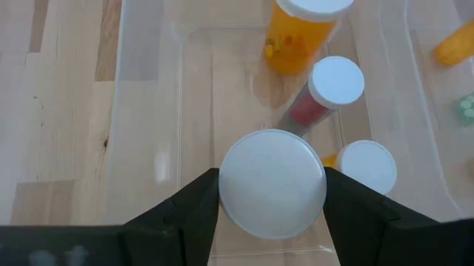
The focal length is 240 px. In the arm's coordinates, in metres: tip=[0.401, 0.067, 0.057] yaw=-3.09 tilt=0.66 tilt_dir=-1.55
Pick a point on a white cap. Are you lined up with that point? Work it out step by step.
White cap: pixel (272, 176)
Spot straight below the gripper: (261, 174)
Offset right in the picture: about 0.003 m
Offset up in the picture: about -0.002 m
Picture right, in the arm's axes = (cos(yaw), sin(yaw)) = (cos(-3.09), sin(-3.09)) = (-0.999, -0.052)
Picture up, in the arm's axes = (-sin(yaw), cos(yaw)) = (0.052, -0.999)
Move = offset right * picture right + offset up * picture up = 0.003 * (-0.999, -0.052) + (-0.002) * (0.052, -0.999) = (-0.003, 0.002) m
Target = tip + move = (0.401, 0.067) + (-0.003, 0.002) = (0.398, 0.069) m
Length of the move = sqrt((-0.003)^2 + 0.002^2) = 0.004 m
Lined up (within 0.02 m)? 0.004 < 0.02, so yes
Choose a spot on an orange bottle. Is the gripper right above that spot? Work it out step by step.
Orange bottle: pixel (305, 18)
Spot straight below the gripper: (261, 174)
Offset right in the picture: about 0.025 m
Offset up in the picture: about 0.080 m
Picture right, in the arm's axes = (cos(yaw), sin(yaw)) = (cos(-3.09), sin(-3.09)) = (-0.999, -0.052)
Picture up, in the arm's axes = (-sin(yaw), cos(yaw)) = (0.052, -0.999)
Move = offset right * picture right + offset up * picture up = 0.025 * (-0.999, -0.052) + 0.080 * (0.052, -0.999) = (-0.021, -0.081) m
Target = tip + move = (0.401, 0.067) + (-0.021, -0.081) = (0.380, -0.014) m
Length of the move = sqrt((-0.021)^2 + (-0.081)^2) = 0.084 m
Lined up (within 0.02 m)? 0.084 >= 0.02, so no
